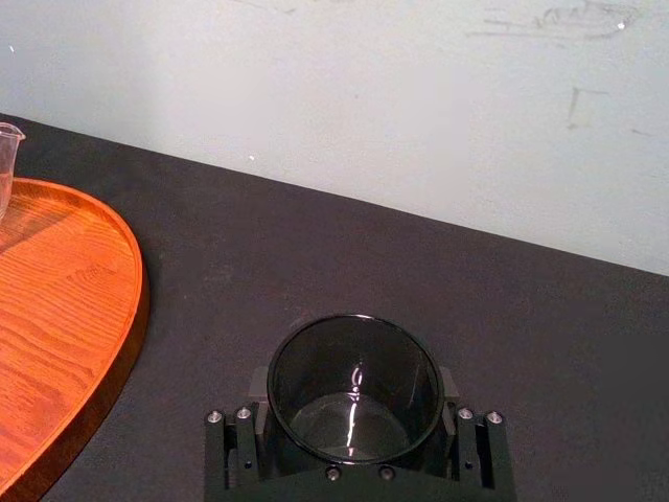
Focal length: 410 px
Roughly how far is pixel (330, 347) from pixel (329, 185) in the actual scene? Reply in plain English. As the crow flies, pixel (330, 347) to pixel (329, 185) is 22.4 centimetres.
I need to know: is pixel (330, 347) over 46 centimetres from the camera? nope
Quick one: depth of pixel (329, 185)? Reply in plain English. The range from the camera to pixel (329, 185) is 38.3 centimetres.
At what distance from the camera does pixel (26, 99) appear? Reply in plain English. Pixel (26, 99) appears at a camera distance of 47.1 centimetres.
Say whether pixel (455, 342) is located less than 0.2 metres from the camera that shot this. nope
